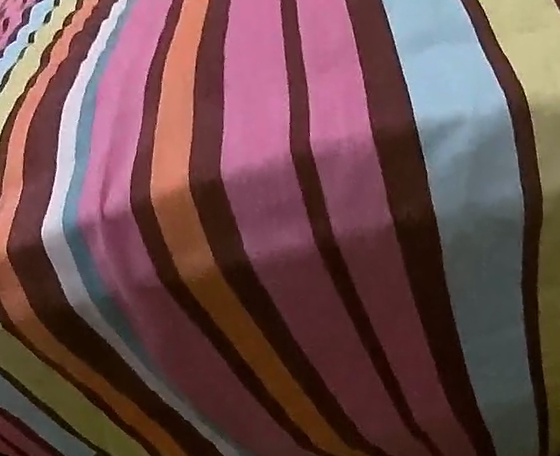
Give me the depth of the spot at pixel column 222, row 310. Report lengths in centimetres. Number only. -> 21.3
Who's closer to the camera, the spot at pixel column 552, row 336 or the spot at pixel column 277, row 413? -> spot at pixel column 552, row 336
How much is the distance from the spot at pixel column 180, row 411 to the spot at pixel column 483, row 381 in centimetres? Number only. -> 16.7
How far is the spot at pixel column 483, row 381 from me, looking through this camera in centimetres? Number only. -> 24.2
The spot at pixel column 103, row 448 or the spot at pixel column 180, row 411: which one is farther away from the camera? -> spot at pixel column 103, row 448
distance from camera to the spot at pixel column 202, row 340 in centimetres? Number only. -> 22.8
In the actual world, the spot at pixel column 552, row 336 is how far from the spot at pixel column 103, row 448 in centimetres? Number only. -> 28.8
